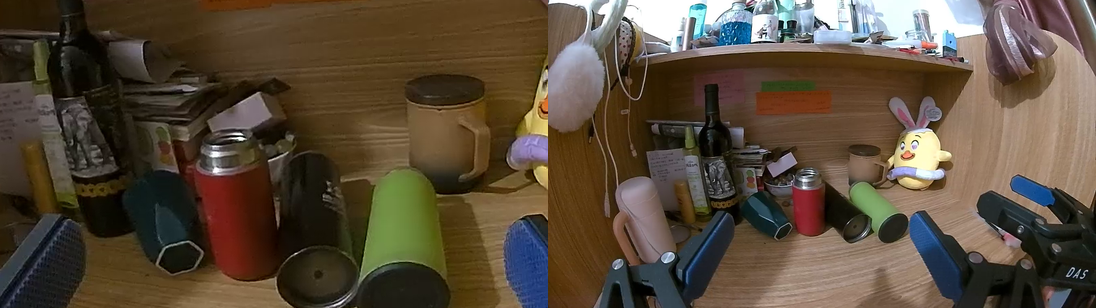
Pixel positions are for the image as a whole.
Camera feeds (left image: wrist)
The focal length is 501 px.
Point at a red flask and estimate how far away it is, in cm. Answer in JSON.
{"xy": [235, 207], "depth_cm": 39.8}
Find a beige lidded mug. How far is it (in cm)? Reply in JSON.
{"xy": [448, 130], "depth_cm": 50.1}
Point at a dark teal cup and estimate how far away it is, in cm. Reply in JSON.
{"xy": [164, 221], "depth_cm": 43.3}
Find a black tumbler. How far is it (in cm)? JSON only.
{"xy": [316, 231], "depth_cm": 38.1}
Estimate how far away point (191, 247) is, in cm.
42.5
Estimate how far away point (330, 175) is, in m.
0.492
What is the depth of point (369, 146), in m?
0.628
